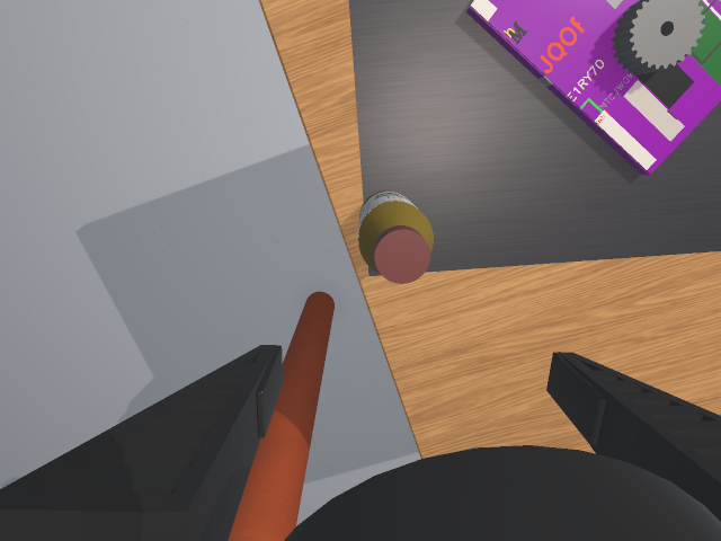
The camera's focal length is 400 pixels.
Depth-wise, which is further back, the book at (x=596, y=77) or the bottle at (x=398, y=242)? The book.
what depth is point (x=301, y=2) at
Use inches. Around 11.8 inches.
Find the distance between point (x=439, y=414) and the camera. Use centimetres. Around 39.9 centimetres.
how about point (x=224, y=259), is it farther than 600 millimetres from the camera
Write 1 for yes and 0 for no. 1
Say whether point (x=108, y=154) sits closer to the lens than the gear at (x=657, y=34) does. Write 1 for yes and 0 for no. 0
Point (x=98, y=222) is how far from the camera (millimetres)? Around 1158 millimetres.
